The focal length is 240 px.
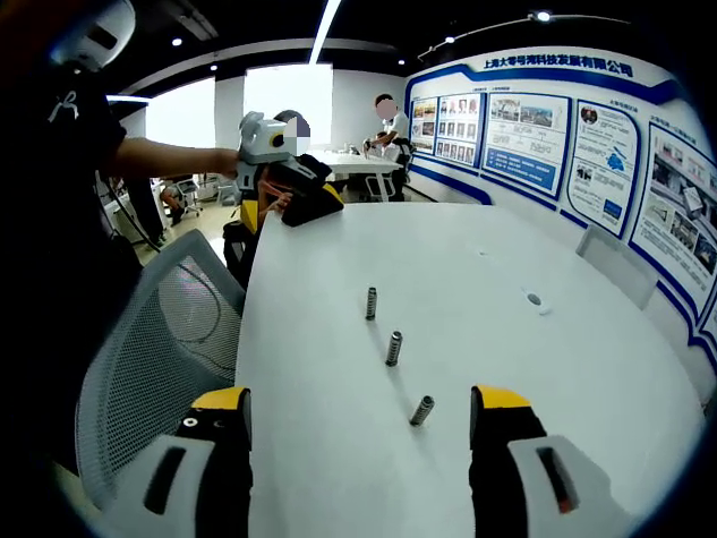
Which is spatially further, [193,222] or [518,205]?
[193,222]

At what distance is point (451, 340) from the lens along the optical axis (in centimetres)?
34.4

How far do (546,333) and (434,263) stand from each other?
30.6 centimetres

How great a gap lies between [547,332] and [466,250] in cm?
33.0

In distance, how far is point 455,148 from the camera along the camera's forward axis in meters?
2.951

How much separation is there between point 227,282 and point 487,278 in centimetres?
55.9

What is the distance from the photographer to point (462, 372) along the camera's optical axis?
11.46 inches

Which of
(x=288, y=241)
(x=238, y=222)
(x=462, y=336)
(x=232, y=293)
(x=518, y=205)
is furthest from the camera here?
(x=518, y=205)

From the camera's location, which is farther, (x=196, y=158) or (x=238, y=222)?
(x=238, y=222)

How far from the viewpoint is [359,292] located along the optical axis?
1.453 ft

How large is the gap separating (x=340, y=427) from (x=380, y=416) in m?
0.048

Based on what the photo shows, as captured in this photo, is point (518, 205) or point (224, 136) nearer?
point (518, 205)

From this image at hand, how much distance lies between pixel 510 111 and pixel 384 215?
2.433 meters

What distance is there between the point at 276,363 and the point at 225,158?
337 mm

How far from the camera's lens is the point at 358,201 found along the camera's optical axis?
2.770 metres

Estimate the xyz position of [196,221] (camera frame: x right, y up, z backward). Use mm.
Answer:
(-2546, 773, -3092)

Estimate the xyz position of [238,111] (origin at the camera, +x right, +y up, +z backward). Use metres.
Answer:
(-2.251, 2.978, -3.356)

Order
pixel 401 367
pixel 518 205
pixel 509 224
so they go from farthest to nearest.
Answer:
pixel 518 205 > pixel 509 224 > pixel 401 367

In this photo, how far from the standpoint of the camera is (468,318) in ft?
1.265

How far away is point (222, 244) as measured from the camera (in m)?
2.380

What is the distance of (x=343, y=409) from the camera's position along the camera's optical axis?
24.7cm

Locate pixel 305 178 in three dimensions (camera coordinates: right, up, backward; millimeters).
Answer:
(-83, 143, -350)

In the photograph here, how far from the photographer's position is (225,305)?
391 mm
